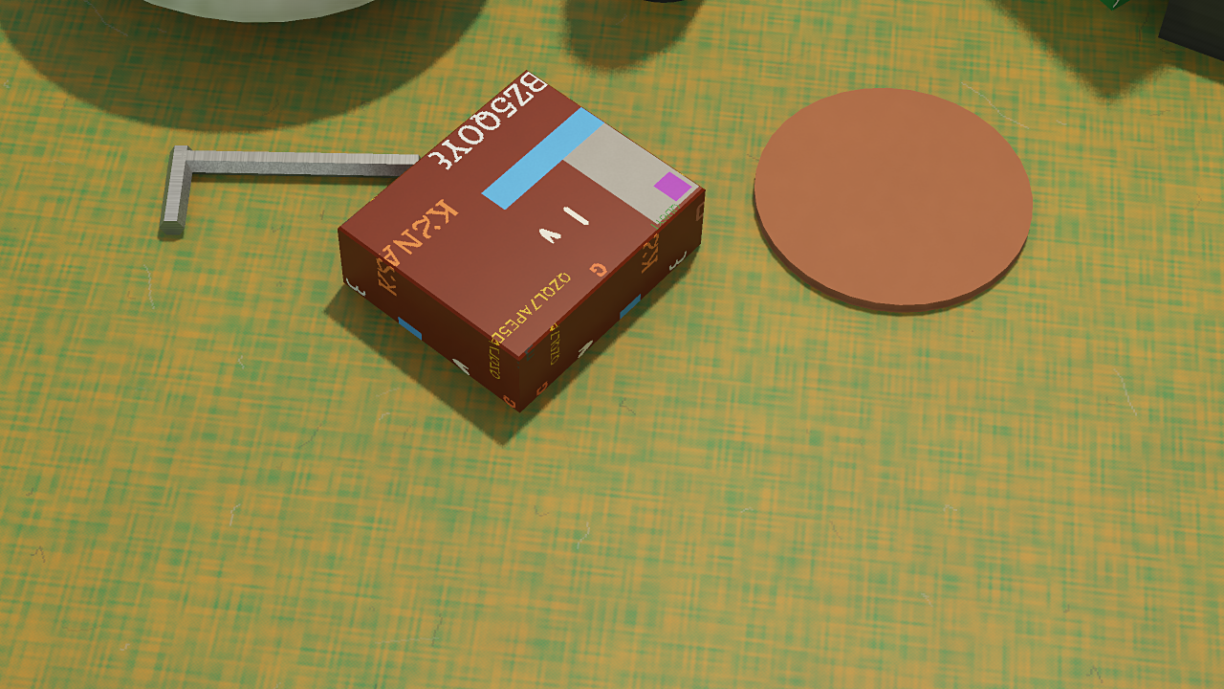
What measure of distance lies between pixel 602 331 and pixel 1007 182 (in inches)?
5.70

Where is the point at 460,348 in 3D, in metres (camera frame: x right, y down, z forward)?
(-0.046, 0.001, 0.722)

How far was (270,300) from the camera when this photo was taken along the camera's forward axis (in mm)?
745

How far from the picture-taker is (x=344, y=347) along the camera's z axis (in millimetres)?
735

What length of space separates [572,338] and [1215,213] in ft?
0.717

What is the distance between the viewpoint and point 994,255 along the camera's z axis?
2.484ft

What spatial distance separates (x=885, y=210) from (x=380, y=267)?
6.52 inches

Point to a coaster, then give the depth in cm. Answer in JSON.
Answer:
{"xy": [892, 200], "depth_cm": 76.9}

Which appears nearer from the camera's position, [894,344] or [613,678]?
[613,678]

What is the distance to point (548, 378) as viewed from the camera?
2.377 feet

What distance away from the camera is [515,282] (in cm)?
71.5

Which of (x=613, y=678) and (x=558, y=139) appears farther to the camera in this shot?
(x=558, y=139)

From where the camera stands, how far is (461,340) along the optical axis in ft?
2.353

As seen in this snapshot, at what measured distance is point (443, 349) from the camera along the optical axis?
2.396ft

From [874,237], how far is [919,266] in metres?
0.018

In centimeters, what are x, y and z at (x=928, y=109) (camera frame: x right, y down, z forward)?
(10.5, -7.8, 79.2)

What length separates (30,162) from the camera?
30.52 inches
